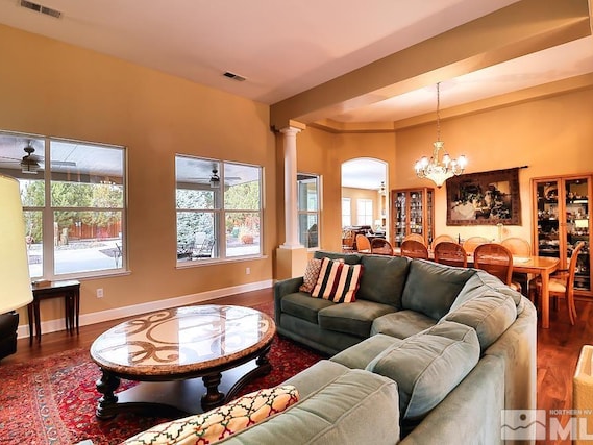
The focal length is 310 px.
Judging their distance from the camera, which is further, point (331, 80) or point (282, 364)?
point (331, 80)

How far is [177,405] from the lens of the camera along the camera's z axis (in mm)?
2126

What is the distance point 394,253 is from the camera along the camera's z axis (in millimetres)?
4971

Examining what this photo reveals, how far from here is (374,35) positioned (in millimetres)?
3604

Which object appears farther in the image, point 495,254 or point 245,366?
point 495,254

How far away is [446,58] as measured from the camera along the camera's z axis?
11.5ft

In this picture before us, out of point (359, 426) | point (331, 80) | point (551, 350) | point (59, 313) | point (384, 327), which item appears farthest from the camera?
point (331, 80)

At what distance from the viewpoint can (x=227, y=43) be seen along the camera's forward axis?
3.75 metres

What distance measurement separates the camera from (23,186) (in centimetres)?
351

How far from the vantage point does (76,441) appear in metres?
1.87

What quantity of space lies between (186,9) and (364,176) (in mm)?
9756

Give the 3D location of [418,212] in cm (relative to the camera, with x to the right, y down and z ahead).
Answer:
(261, -22, 668)

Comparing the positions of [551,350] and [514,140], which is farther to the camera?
[514,140]

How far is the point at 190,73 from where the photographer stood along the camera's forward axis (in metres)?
4.55

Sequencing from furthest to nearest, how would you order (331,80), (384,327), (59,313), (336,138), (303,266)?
(336,138), (303,266), (331,80), (59,313), (384,327)

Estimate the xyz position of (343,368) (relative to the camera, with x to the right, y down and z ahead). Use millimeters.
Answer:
(252, 787, 1677)

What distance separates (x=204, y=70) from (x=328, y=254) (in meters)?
3.18

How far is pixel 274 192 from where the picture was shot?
6.03 m

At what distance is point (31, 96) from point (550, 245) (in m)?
7.67

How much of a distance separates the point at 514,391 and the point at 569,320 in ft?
10.9

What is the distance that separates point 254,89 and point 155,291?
3528 millimetres

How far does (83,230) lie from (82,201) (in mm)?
374

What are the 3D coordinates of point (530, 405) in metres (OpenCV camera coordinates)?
(1.35, 1.06, 1.80)
